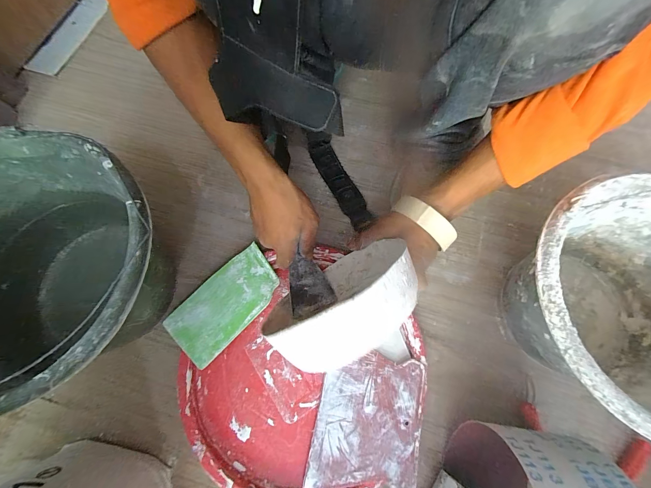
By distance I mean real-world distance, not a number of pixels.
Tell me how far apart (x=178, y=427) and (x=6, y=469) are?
18.6cm

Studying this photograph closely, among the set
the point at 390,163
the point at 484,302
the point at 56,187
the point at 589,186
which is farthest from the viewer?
the point at 390,163

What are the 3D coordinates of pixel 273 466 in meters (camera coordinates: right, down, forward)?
(-0.060, 0.257, 0.336)

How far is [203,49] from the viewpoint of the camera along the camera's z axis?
0.902ft

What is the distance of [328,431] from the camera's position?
337mm

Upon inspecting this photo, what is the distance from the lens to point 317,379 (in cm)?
36.1

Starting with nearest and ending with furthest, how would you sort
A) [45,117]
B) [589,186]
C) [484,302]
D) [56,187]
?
1. [589,186]
2. [56,187]
3. [484,302]
4. [45,117]

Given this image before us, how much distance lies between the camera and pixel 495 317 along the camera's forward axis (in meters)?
0.400

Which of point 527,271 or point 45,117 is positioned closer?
point 527,271

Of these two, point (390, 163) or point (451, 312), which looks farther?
point (390, 163)

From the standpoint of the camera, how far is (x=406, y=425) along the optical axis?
33.5 cm

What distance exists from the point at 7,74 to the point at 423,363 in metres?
0.790

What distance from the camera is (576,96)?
0.790 feet

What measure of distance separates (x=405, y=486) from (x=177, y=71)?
0.488 m

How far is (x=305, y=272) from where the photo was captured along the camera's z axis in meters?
0.374

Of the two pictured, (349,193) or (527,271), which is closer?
(527,271)

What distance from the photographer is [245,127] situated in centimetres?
29.5

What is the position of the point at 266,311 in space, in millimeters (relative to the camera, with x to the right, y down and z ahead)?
(-79, 90, 384)

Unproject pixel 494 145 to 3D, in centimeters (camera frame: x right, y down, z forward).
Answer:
(16.7, -9.8, 28.8)

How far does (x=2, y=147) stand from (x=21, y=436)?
332mm

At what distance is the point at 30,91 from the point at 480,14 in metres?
0.711

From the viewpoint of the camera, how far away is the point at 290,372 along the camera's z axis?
36.4cm

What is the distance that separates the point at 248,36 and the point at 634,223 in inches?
17.73
